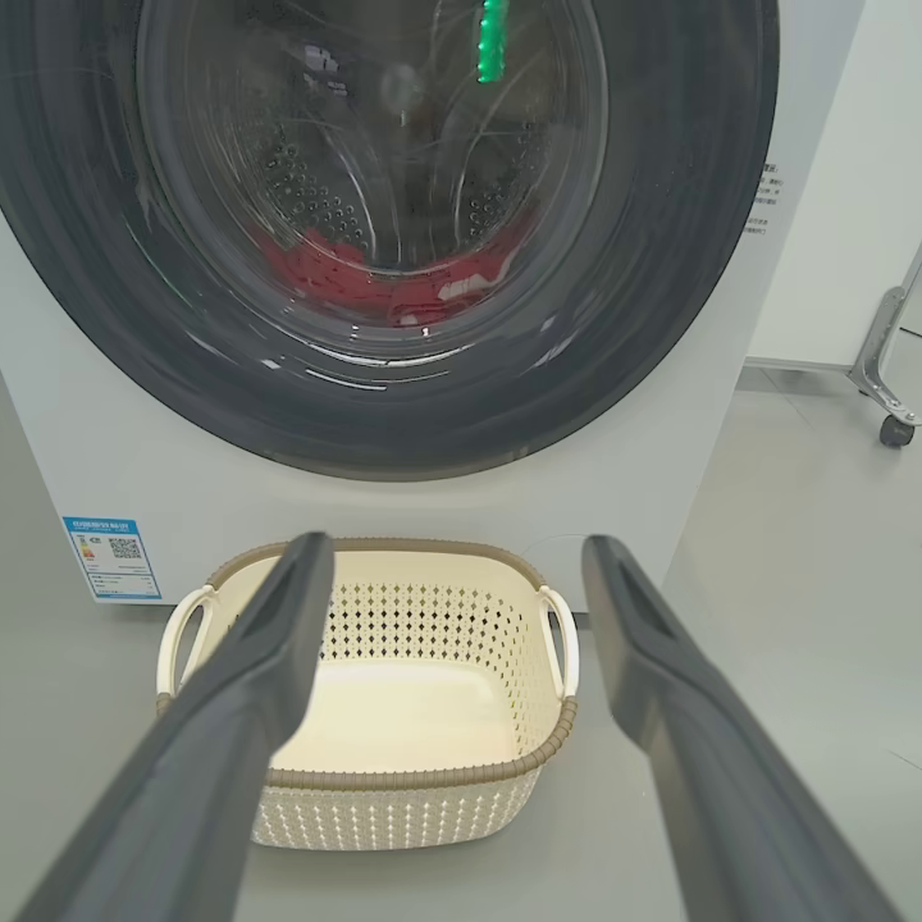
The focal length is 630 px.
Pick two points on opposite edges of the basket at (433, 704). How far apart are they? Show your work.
Actual size: about 23.6 cm
Edges: (391, 848), (480, 545)
Apparent size = sqrt((480 - 391)^2 + (848 - 545)^2) = 316 px
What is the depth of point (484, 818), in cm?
43.4
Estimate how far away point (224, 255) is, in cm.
42.8
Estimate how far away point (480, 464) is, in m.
0.480
